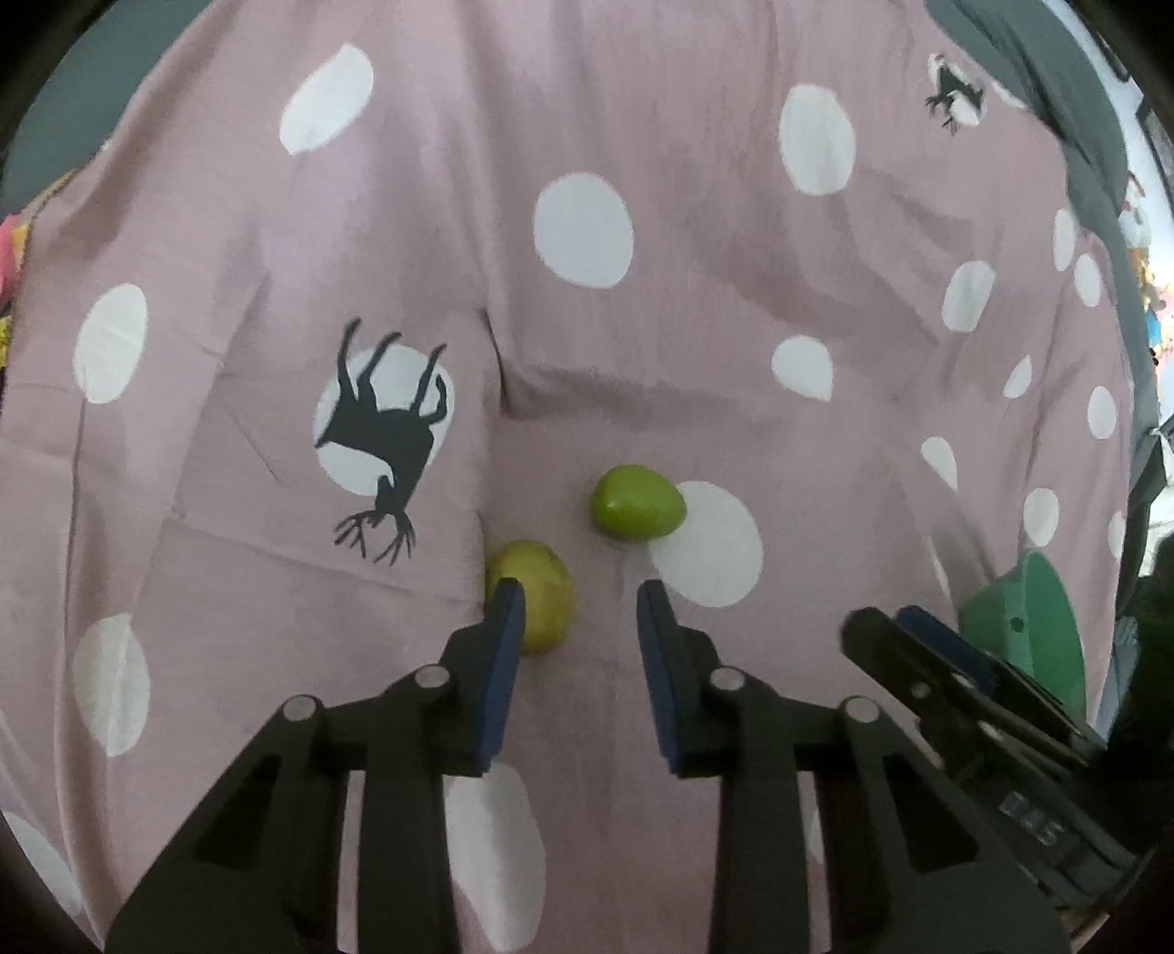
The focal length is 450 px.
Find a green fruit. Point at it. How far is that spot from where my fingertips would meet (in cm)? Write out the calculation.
Where the fingertips would meet: pixel (586, 598), depth ≈ 13.1 cm
Green fruit: pixel (633, 501), depth ≈ 19.1 cm
Ahead = object depth - fingertip depth = 19.1 - 13.1 = 6.0 cm
Right of the fingertips ≈ 2.0 cm
Down from the fingertips ≈ -2.6 cm
Total distance = sqrt(ahead^2 + right^2 + down^2) = sqrt(6.0^2 + 2.0^2 + (-2.6)^2) = 6.8 cm
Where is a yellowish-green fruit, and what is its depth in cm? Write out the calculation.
Pixel: (544, 577)
Opposite edges: (504, 547), (564, 639)
Span in pixels = sqrt((564 - 504)^2 + (639 - 547)^2) = 110 px
Physical span ≈ 4.0 cm
Distance from the camera = focal length * physical span / span in pixels = 450 * 4.0 / 110 = 16.4 cm
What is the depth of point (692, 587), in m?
0.20
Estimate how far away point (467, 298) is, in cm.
19.3
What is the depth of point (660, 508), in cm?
19.5
